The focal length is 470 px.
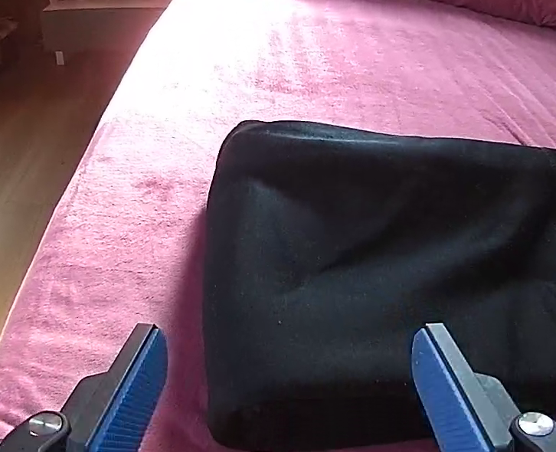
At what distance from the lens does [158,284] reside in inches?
13.00

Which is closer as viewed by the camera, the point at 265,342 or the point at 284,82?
the point at 265,342

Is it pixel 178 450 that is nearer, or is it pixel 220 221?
pixel 178 450

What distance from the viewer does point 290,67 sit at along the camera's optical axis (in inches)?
23.66

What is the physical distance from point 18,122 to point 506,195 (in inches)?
56.16

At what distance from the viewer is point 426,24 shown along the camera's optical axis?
819mm

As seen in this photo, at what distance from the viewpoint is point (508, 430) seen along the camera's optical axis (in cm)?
7.4

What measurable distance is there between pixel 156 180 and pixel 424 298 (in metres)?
0.265

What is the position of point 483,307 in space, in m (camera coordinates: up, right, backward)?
(-0.050, 0.122, -0.257)

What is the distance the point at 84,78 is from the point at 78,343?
1.496m

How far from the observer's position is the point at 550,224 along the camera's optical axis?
0.305 metres

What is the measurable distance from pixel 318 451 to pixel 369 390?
0.244ft

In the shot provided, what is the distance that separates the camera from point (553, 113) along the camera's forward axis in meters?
0.601

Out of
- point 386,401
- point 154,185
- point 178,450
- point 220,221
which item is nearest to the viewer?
point 386,401

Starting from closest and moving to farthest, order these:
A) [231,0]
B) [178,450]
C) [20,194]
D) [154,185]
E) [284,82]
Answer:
1. [178,450]
2. [154,185]
3. [284,82]
4. [231,0]
5. [20,194]

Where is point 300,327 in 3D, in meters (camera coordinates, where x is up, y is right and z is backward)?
(-0.050, 0.011, -0.227)

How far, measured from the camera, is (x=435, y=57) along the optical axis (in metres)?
0.687

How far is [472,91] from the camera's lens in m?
0.611

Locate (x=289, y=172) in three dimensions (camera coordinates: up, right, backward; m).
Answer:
(0.036, 0.007, -0.314)

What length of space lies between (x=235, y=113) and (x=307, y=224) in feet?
0.837

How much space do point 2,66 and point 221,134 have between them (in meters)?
1.565

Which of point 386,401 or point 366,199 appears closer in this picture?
point 386,401

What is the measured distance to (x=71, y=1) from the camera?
139.7cm
